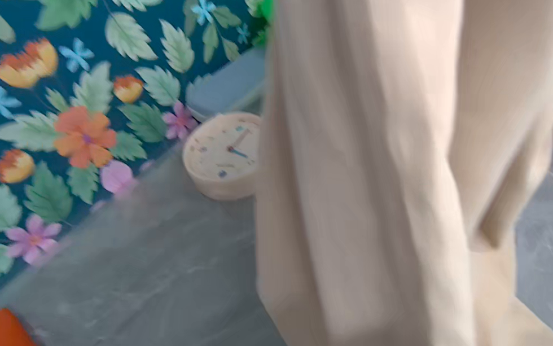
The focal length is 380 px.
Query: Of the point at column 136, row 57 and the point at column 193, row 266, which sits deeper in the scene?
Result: The point at column 136, row 57.
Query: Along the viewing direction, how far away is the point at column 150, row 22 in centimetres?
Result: Approx. 56.0 centimeters.
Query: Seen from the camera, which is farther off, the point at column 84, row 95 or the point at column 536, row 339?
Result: The point at column 84, row 95.
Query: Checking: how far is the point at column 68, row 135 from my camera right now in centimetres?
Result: Approx. 53.5 centimeters.
